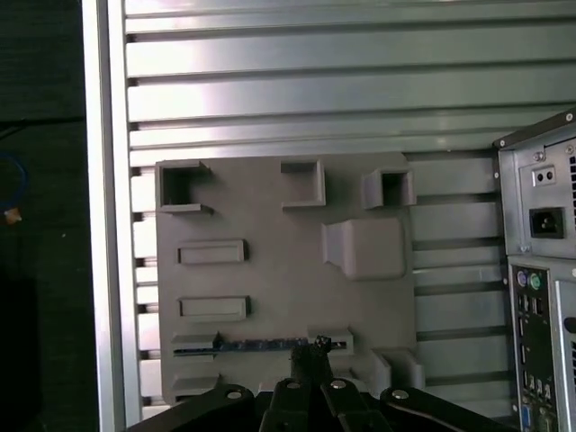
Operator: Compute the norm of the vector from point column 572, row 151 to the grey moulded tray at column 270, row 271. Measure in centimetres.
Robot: 24.0 cm
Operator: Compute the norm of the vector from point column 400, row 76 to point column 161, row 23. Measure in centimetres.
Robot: 21.8 cm
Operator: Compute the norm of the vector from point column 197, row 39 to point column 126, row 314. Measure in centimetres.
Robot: 25.0 cm
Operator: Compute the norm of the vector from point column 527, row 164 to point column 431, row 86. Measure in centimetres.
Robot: 10.4 cm
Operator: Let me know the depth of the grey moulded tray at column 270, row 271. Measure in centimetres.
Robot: 30.2 cm
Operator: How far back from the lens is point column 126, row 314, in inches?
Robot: 12.0 in
